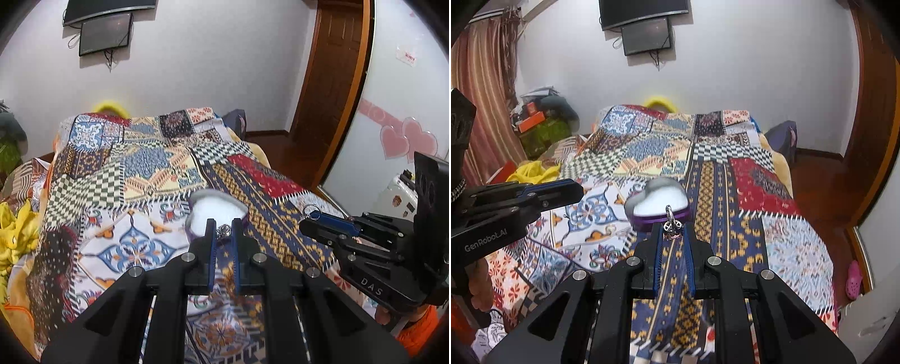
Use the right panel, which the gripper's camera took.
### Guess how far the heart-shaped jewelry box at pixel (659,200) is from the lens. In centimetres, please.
Roughly 27.4 cm from the viewpoint.

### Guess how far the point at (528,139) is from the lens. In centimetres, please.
Roughly 126.4 cm from the viewpoint.

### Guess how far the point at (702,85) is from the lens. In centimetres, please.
Roughly 124.5 cm from the viewpoint.

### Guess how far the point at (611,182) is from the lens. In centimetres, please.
Roughly 36.3 cm from the viewpoint.

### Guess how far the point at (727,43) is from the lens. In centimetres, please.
Roughly 96.7 cm from the viewpoint.

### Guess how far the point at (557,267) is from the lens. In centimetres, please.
Roughly 18.2 cm from the viewpoint.

